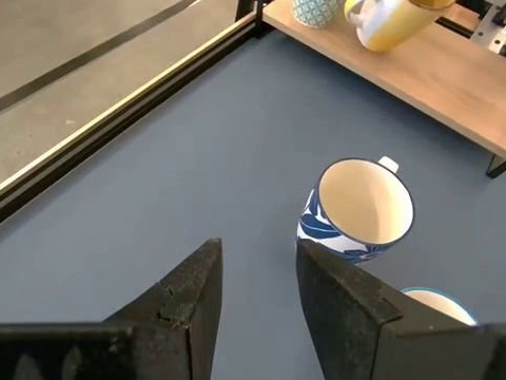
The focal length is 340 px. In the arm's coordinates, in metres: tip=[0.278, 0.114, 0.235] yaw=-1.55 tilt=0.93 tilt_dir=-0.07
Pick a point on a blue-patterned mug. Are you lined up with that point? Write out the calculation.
Blue-patterned mug: pixel (356, 220)
Going straight down, the gripper lands at: (212, 357)
Gap right in the image ≈ 0.128 m
Gap up in the image ≈ 0.109 m
Image right, in the arm's axes = (cos(yaw), sin(yaw)) = (cos(-1.55), sin(-1.55)) = (0.021, -1.000)
Image up, in the arm's axes = (-sin(yaw), cos(yaw)) = (1.000, 0.021)
Move = gap right * image right + gap up * image up = 0.128 * (0.021, -1.000) + 0.109 * (1.000, 0.021) = (0.112, -0.126) m
Target = tip + move = (0.278, 0.114) + (0.112, -0.126) = (0.390, -0.012) m
Length of the move = sqrt(0.112^2 + (-0.126)^2) = 0.169 m
Lined up (within 0.02 m)? 0.169 >= 0.02, so no
